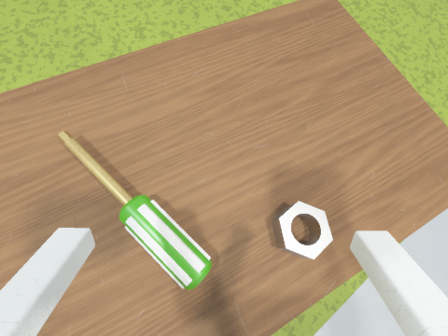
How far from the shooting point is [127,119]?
218mm

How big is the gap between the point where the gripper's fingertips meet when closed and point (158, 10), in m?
0.276

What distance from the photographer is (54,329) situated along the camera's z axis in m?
0.161

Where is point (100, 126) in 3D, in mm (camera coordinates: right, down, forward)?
(-112, -38, 213)

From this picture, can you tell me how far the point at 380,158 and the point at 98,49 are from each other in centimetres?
30.4

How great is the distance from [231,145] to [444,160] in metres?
0.219

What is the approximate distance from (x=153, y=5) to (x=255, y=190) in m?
0.239

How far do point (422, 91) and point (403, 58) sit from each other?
4.8cm

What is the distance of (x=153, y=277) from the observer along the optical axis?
0.586 ft

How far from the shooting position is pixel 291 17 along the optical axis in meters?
0.287

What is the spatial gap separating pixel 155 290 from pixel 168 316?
2.0 cm

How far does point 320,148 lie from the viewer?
0.764 feet

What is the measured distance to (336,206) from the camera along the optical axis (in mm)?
215

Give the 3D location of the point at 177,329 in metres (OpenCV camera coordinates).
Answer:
(-0.034, 0.117, 0.170)

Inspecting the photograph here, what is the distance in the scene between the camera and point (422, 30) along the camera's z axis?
30.7 cm

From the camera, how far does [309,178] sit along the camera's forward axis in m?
0.221

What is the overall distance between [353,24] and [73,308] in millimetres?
406

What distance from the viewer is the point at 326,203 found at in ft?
0.704

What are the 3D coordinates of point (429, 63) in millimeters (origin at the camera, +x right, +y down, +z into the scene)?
(249, -127, 289)
